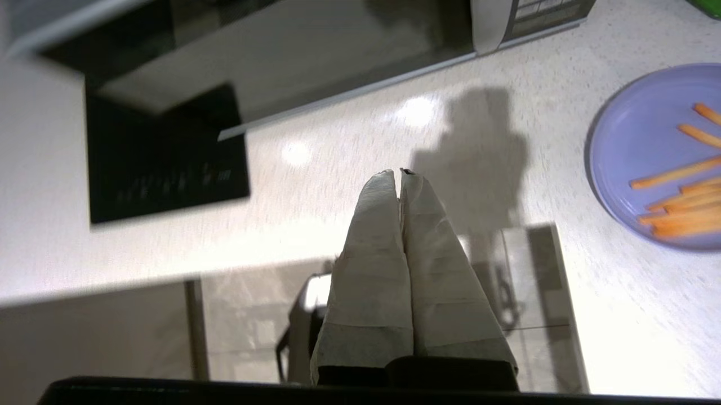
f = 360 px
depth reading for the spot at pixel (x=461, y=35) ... 36.9 cm
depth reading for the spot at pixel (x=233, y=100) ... 42.3 cm
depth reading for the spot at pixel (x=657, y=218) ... 37.8 cm
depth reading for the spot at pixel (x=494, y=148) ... 42.8 cm
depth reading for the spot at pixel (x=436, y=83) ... 45.1 cm
